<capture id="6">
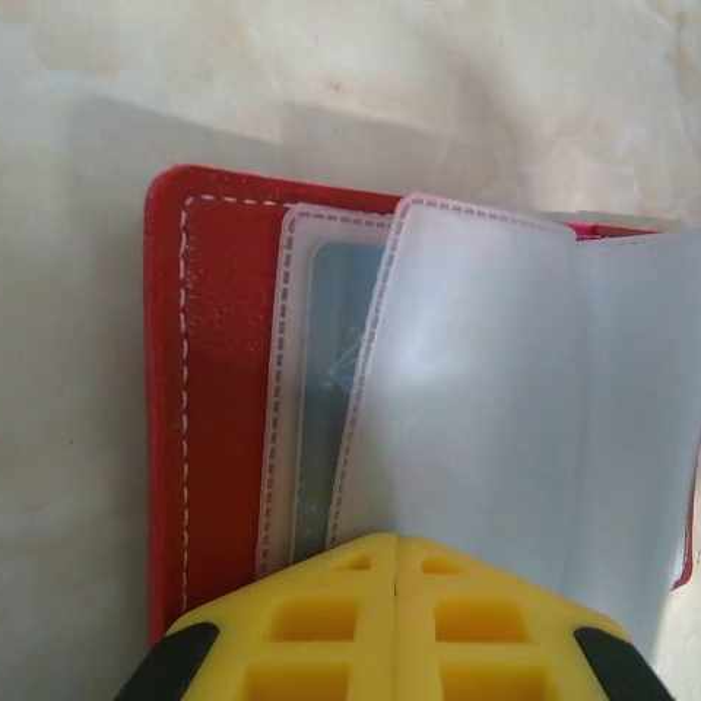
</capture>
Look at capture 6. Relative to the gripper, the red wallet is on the left.
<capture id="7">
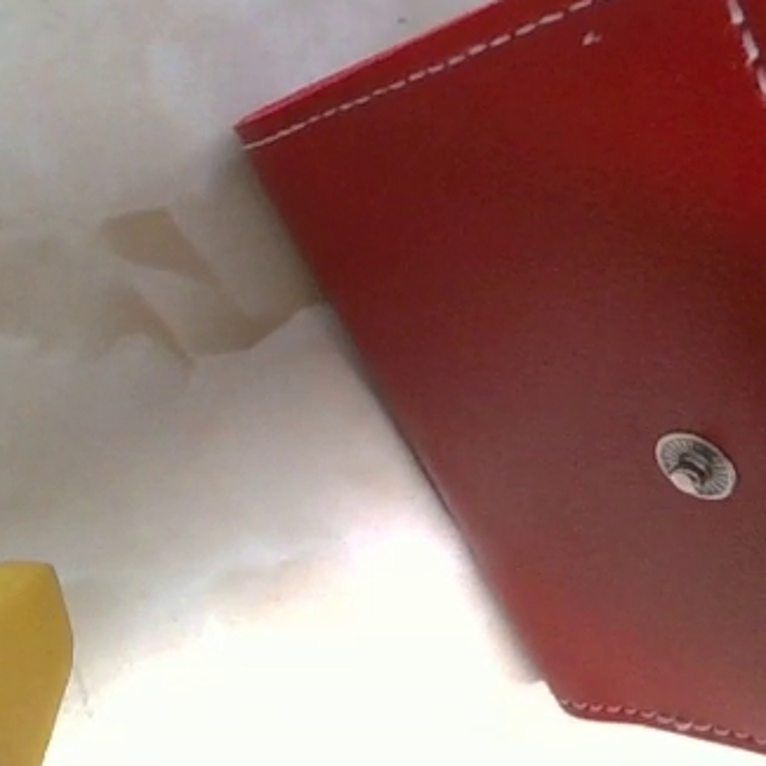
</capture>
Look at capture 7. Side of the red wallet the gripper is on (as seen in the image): left
